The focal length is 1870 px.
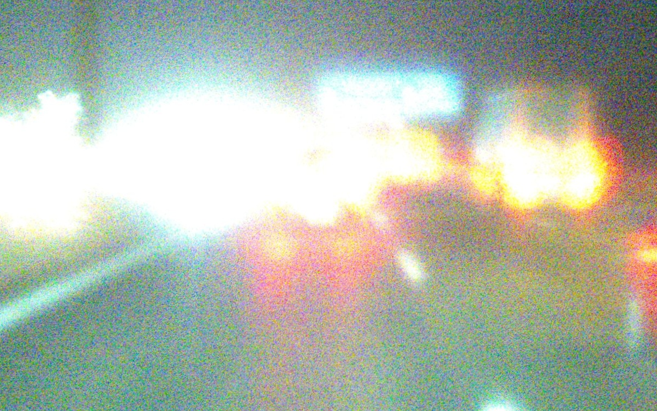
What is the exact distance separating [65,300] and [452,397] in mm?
8299

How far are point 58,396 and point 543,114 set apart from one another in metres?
52.3

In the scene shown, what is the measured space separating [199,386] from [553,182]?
5192 cm

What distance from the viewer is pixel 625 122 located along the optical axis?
63.0 metres

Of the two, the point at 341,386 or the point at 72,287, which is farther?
the point at 72,287

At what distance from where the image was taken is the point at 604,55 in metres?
62.9

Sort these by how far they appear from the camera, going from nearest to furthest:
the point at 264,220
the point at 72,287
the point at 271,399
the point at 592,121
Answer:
the point at 271,399 → the point at 72,287 → the point at 264,220 → the point at 592,121

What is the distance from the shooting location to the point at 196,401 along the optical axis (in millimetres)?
11346

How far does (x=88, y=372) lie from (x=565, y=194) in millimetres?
51333

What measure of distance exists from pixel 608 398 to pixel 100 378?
340 centimetres

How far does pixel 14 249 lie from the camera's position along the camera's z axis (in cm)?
2284

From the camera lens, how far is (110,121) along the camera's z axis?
129 feet

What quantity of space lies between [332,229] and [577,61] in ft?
99.3

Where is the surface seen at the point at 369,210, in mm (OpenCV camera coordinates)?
(741, 91, 34234)

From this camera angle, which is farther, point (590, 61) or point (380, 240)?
point (590, 61)

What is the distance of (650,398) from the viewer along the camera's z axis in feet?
37.7

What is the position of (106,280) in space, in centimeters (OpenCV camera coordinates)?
(-268, 90, 2261)

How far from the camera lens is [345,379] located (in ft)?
41.3

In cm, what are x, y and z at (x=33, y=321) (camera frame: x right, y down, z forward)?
(-277, 108, 1761)

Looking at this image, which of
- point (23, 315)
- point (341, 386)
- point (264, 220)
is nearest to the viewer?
point (341, 386)

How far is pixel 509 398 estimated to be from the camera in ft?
37.9

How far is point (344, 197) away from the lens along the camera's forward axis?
3406cm

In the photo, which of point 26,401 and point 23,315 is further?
point 23,315
